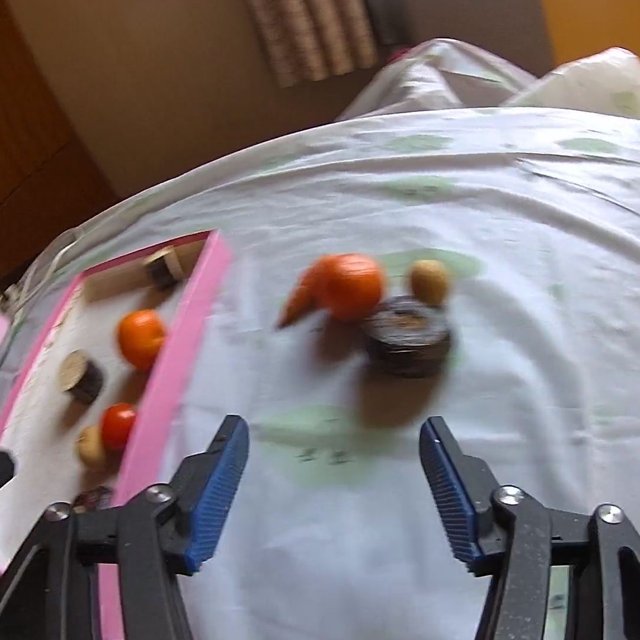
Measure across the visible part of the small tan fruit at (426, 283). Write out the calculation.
Physical size ≈ 2.3 cm
Edges: (408, 283), (450, 283)
Size in the image = 450 - 408 = 42 px
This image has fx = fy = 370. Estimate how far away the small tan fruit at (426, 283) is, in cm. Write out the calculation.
Depth = focal length · physical size / size in the image = 370 · 2.3 / 42 = 20.3 cm
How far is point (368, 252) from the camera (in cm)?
24.8
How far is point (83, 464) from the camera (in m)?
0.172
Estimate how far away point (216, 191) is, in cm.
38.2
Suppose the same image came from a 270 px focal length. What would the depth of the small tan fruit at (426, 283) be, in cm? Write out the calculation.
Depth = focal length · physical size / size in the image = 270 · 2.3 / 42 = 14.8 cm
